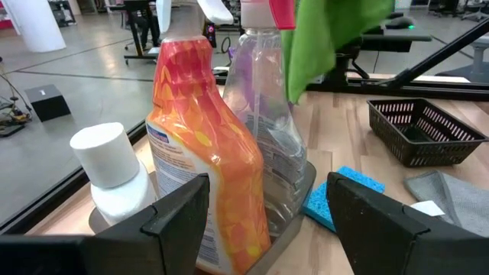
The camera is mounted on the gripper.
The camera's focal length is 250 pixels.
How far does the white bottle at column 114, row 176 sit to either side of the jaws?
[A] 3 inches to the right
[B] 3 inches to the left
-> [B]
By how much should the gripper move forward to bring its tips level with the white bottle at column 114, row 176? A rough figure will do.
-> 1 inch
The orange-and-white bottle at column 203, row 153 — how far ahead of the fingertips along the approach axis?
[A] 2 inches
[B] 3 inches
[C] 4 inches
[D] 1 inch
-> [B]
Going 3 inches along the direction the fingers point: short of the pink-trigger spray still?
[A] No
[B] Yes
-> [B]
For this frame, decide whether the end effector is aligned with the orange-and-white bottle at column 203, row 153 to within 1 inch.
[A] Yes
[B] No
-> [B]
